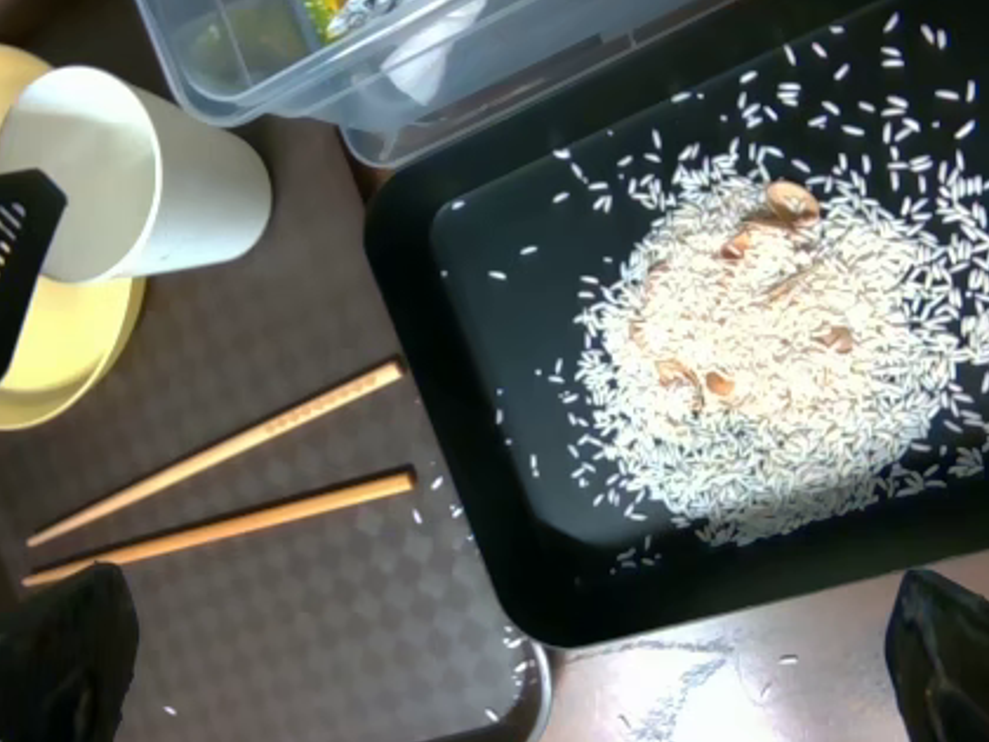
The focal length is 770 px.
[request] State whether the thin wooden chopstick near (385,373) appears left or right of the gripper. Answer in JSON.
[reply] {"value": "left"}
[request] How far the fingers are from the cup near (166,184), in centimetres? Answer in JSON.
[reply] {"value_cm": 22}
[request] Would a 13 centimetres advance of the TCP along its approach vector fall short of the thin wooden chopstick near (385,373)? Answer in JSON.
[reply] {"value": true}
